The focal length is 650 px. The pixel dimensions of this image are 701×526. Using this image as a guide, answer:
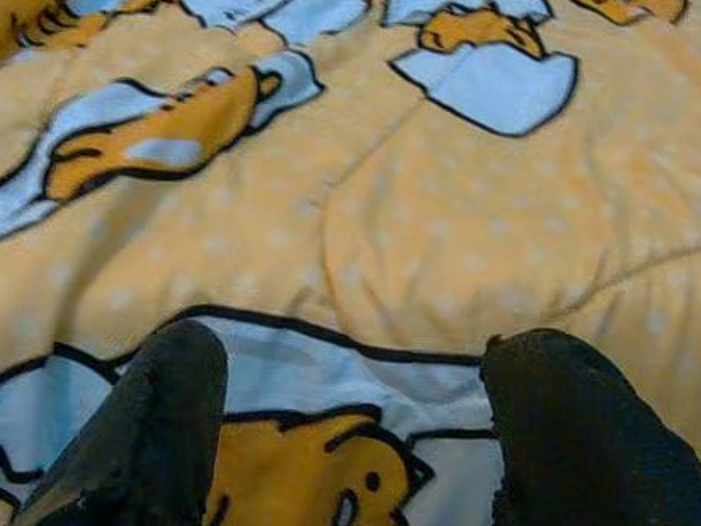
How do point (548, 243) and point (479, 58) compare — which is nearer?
point (548, 243)

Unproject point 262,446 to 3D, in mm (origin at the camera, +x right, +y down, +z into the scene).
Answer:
(-42, 88, 304)

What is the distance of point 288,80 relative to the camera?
0.418m

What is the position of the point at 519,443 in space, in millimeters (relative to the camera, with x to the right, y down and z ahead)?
(24, 25, 91)

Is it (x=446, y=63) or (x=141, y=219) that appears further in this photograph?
(x=446, y=63)

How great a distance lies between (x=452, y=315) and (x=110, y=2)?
1.435 feet

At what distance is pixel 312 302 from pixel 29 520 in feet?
0.785

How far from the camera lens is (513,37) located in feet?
1.659

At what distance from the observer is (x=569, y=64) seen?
1.581 ft

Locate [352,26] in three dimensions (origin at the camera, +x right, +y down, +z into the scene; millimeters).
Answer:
(0, -180, 506)

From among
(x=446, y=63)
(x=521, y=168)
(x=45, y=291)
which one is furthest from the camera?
(x=446, y=63)

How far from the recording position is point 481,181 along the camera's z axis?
1.198 ft

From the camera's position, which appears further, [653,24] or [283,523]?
[653,24]

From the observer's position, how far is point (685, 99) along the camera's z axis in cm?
45.3

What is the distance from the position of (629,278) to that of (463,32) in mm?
265

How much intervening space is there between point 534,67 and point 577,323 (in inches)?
9.29

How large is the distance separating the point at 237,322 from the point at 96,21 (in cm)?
34.6

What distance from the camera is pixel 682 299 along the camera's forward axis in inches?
12.51

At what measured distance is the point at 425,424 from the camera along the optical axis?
303 millimetres

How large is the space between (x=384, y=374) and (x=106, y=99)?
251 millimetres

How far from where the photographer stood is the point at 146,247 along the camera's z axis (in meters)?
0.306

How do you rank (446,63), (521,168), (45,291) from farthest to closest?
(446,63) > (521,168) > (45,291)

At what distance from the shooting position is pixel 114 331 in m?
0.288
